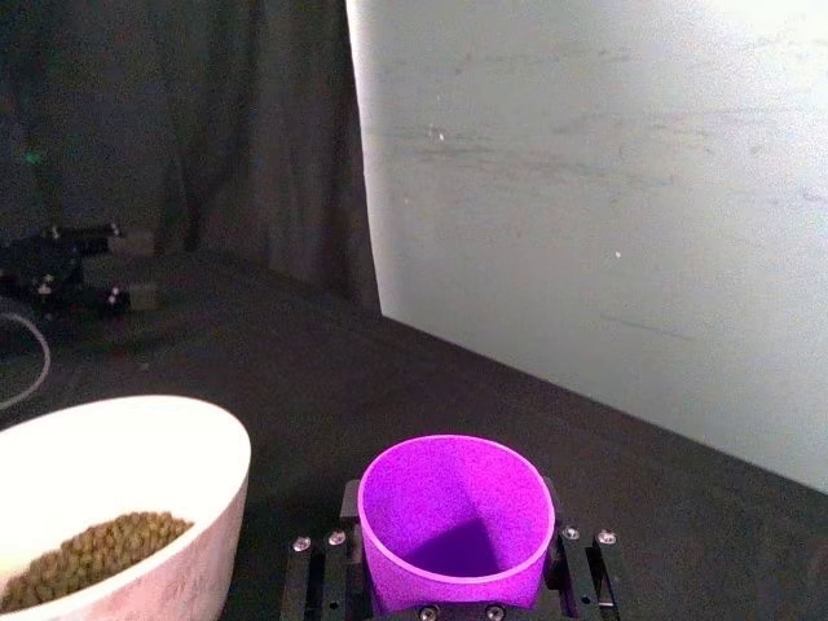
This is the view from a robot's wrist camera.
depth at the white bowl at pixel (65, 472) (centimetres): 24.8
